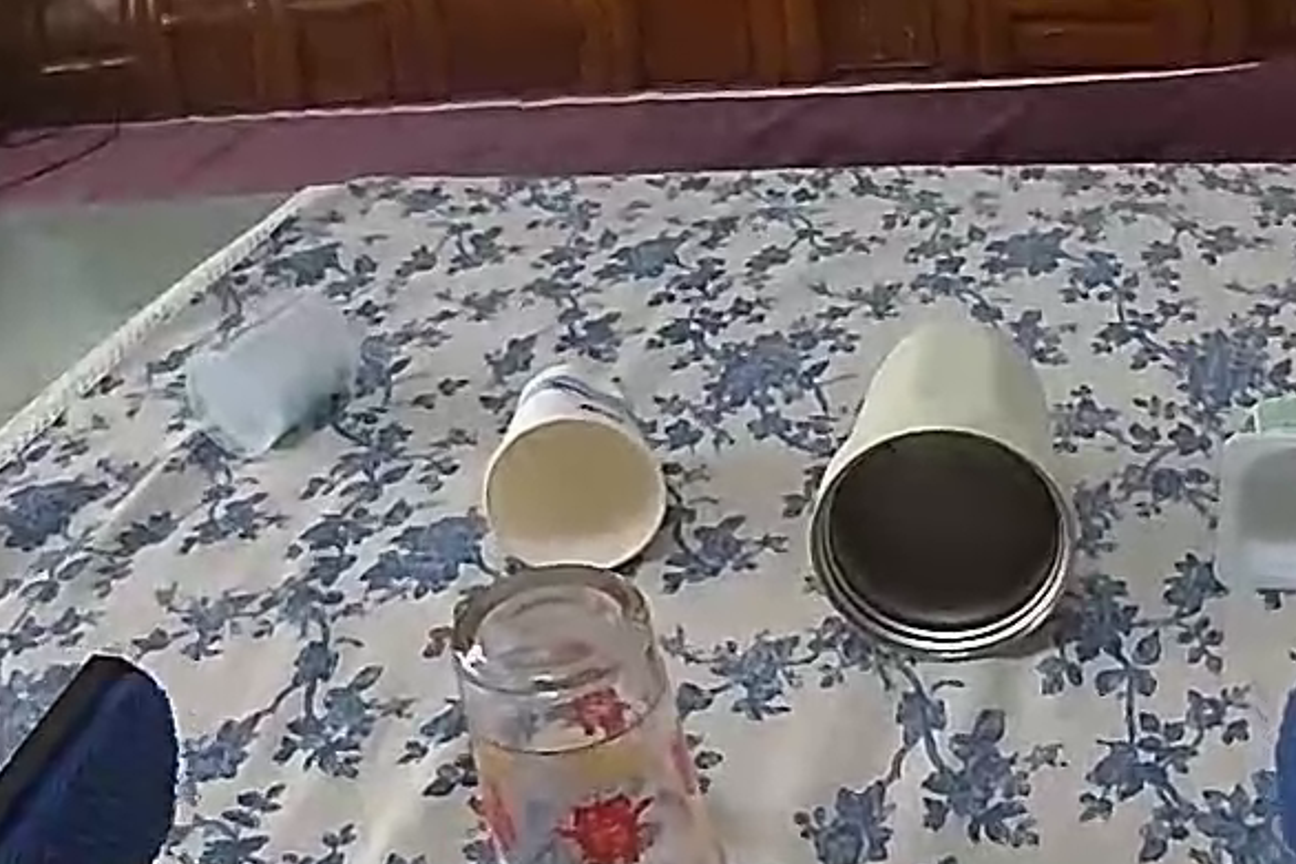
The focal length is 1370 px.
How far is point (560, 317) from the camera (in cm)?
77.7
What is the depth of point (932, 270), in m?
0.778
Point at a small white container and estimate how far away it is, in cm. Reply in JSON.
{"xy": [1292, 487], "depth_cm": 46.7}
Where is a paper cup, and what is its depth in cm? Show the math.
Pixel: (569, 487)
Opposite edges: (500, 440), (660, 520)
Size in the image = sqrt((660 - 500)^2 + (520 - 440)^2) = 179 px
Real size: about 7.2 cm
Distance = focal length * real size / size in the image = 1370 * 7.2 / 179 = 55.1 cm
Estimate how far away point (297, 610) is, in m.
0.538
